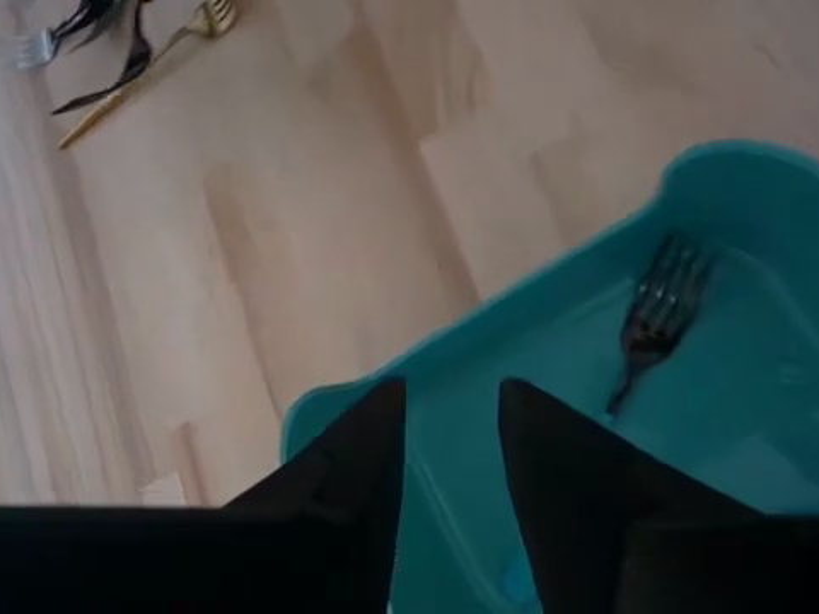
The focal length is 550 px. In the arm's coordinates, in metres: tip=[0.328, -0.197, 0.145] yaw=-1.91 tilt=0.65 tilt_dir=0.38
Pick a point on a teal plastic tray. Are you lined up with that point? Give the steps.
Teal plastic tray: at (784, 222)
Where the gripper would land if lowered vertically: (588, 393)
Error right in the image ≈ 0.071 m
Error up in the image ≈ 0.055 m
Image right, in the arm's axes = (cos(yaw), sin(yaw)) = (cos(-1.91), sin(-1.91)) = (-0.333, -0.943)
Image up, in the arm's axes = (-sin(yaw), cos(yaw)) = (0.943, -0.333)
Move = error right · image right + error up · image up = 0.071 · (-0.333, -0.943) + 0.055 · (0.943, -0.333) = (0.028, -0.085) m
New position = tip + move = (0.328, -0.197) + (0.028, -0.085) = (0.356, -0.282) m
Distance to move = √(0.028² + (-0.085)²) = 0.089 m
Lined up (within 0.02 m)? 0.089 ≥ 0.02, so no
